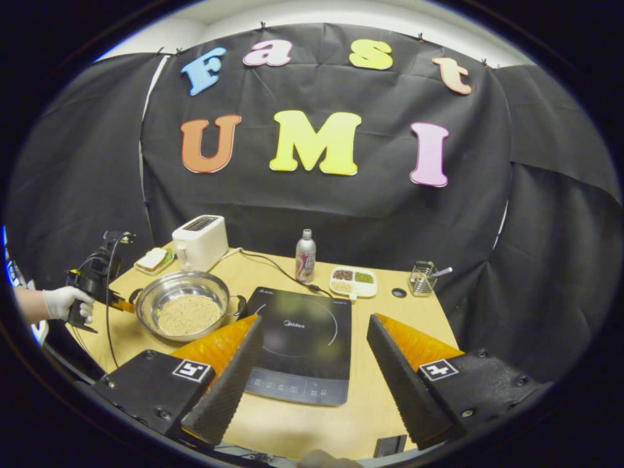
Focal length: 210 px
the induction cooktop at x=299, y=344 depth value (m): 0.379
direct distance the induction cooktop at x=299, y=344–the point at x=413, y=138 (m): 0.880
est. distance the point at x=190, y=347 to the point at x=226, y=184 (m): 0.899
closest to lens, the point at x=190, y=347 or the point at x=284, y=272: point at x=190, y=347
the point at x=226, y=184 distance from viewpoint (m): 0.864
